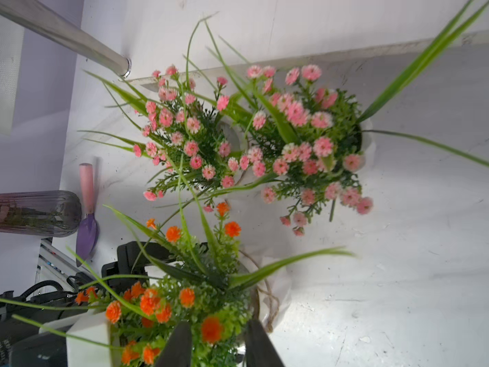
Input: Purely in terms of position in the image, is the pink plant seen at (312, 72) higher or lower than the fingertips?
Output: higher
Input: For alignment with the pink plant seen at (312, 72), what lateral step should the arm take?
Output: right by 5.5 centimetres
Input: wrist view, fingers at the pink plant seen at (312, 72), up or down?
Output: up
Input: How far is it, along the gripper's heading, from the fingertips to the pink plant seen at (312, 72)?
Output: around 9.0 centimetres
